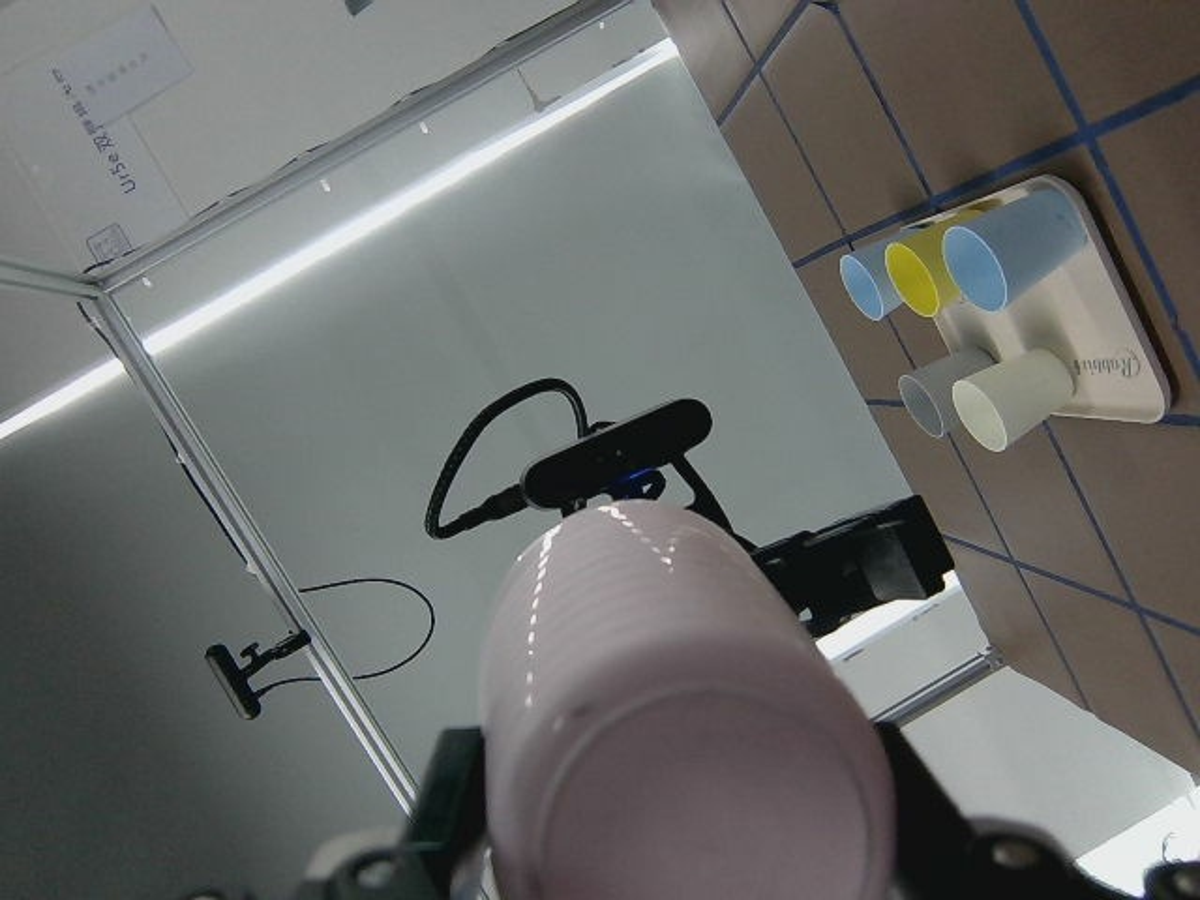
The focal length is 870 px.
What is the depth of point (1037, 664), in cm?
127.0
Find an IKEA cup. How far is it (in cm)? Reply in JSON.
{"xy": [998, 254], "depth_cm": 64.9}
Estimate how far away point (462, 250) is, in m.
2.38
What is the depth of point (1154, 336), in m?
0.67
